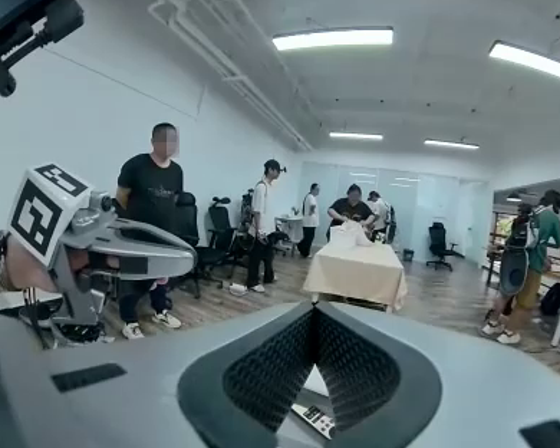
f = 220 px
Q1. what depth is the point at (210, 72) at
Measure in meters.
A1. 2.694 m.

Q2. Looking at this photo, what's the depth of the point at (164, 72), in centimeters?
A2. 209.0 cm.

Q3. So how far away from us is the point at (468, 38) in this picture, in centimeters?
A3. 152.9 cm.

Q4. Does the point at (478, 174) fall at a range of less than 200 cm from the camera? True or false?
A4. False.

